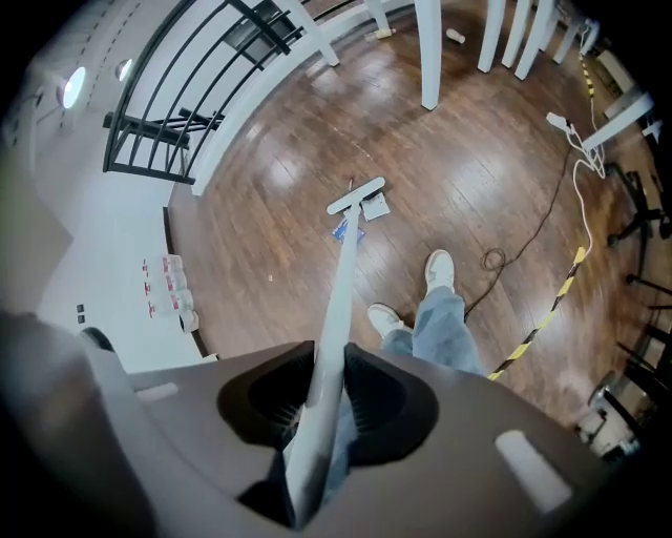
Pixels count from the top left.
From the look of it, pixel <315, 253> is 74 cm from the camera.
The blue wrapper near <340, 232> is at a depth of 69 cm.
The distance separating pixel <458, 213> and pixel <309, 139> is roughly 79 cm.
Between pixel <210, 262> and the pale scrap near <375, 207>, the object deeper in the scene is pixel <210, 262>.
